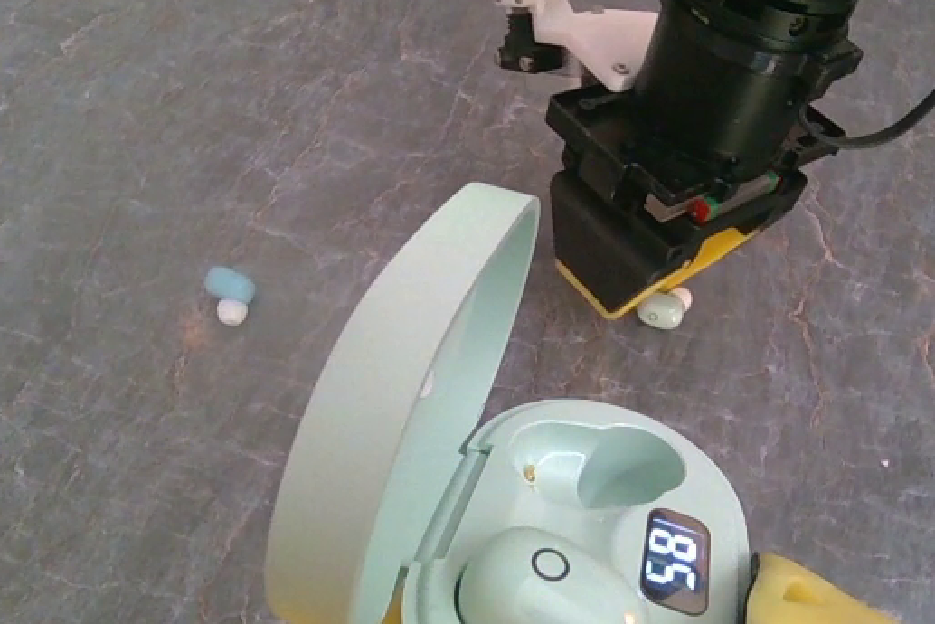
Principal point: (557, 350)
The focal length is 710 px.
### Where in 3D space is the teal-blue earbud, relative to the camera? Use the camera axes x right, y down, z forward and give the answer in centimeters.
(-14.1, -2.6, 30.5)

